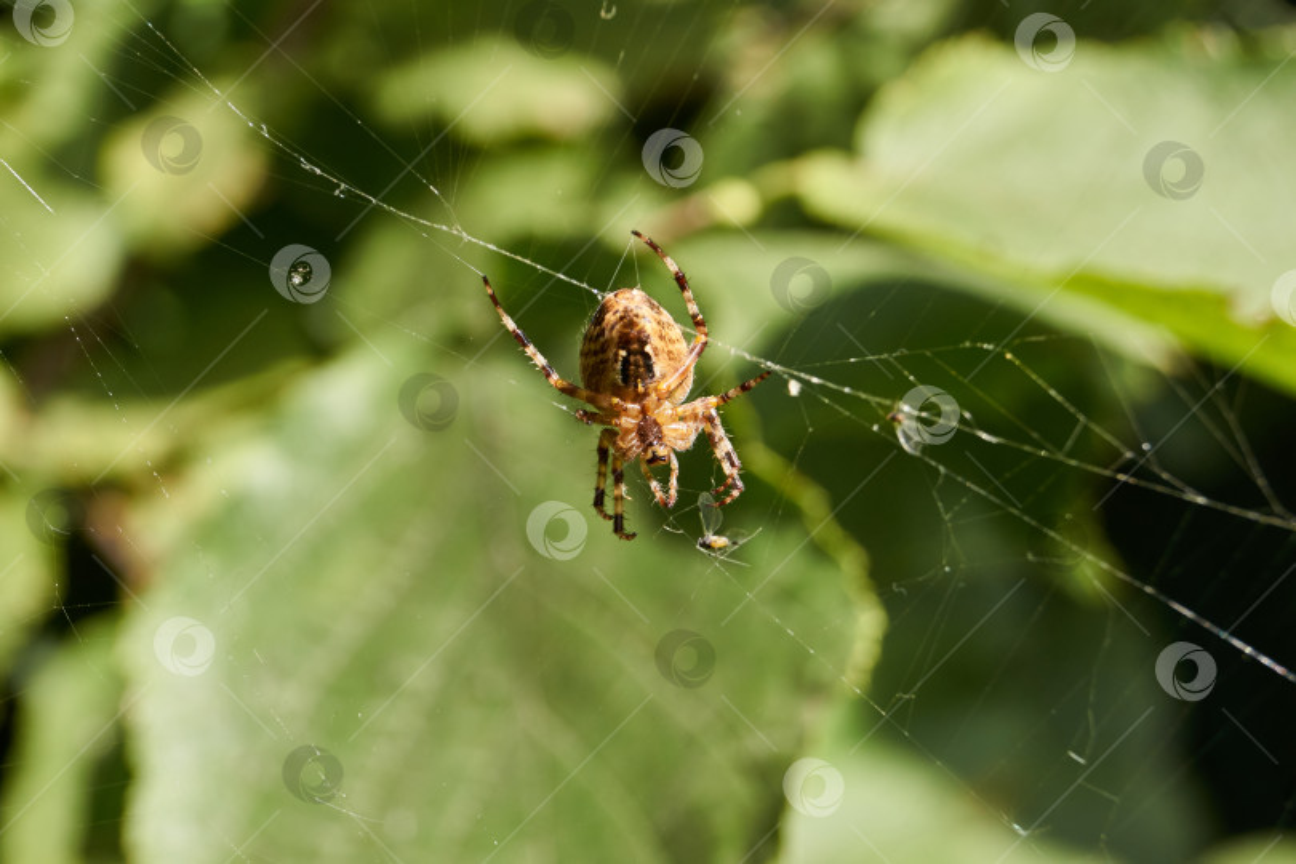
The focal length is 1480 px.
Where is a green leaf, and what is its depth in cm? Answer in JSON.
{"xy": [500, 93], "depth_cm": 24.7}
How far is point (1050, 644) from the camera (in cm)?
24.7
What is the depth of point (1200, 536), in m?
0.26
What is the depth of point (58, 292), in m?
0.24
